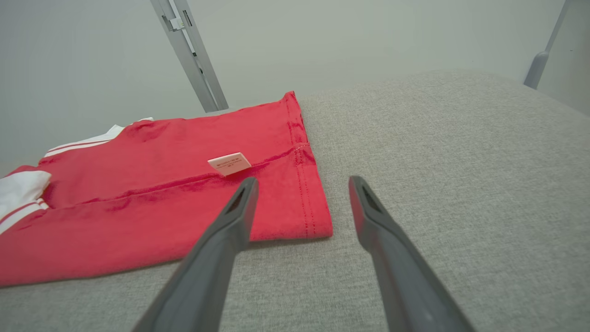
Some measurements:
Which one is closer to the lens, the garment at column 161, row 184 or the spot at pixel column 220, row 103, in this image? garment at column 161, row 184
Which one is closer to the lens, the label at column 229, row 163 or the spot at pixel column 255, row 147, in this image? label at column 229, row 163
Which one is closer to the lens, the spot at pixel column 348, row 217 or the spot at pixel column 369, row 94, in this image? spot at pixel column 348, row 217
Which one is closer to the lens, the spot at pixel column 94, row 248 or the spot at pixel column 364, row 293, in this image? spot at pixel column 364, row 293
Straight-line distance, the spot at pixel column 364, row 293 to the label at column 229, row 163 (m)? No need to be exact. 0.14
